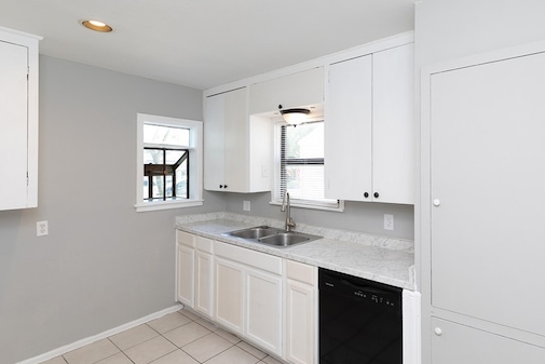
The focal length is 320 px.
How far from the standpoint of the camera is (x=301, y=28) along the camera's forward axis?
2027mm

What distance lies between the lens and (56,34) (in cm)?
226

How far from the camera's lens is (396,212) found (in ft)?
7.99

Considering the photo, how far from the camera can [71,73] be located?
2.84 meters

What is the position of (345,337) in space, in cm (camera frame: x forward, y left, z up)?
(205, -47, -98)

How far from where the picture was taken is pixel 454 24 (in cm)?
153

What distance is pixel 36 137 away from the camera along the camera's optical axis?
2376 mm

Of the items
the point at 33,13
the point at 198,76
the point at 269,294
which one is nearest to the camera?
the point at 33,13

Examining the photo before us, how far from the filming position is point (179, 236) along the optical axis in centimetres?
353

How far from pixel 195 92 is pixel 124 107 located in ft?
2.71

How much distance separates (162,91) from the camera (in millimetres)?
3423

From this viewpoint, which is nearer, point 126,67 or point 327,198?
point 327,198

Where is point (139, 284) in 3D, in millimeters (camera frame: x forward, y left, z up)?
(3322, 1286, -997)

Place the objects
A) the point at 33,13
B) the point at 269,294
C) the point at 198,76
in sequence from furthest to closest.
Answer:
the point at 198,76 > the point at 269,294 > the point at 33,13

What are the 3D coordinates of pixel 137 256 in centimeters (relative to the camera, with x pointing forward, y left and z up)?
(330, 130, -72)

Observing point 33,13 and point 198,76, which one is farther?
point 198,76

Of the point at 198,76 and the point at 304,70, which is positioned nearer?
the point at 304,70

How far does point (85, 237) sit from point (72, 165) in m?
0.63

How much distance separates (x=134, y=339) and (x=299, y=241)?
171 cm

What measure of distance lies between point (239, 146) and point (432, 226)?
2136mm

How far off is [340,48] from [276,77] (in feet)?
2.42

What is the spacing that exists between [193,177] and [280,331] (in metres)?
2.00

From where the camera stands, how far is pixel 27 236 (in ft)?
8.88
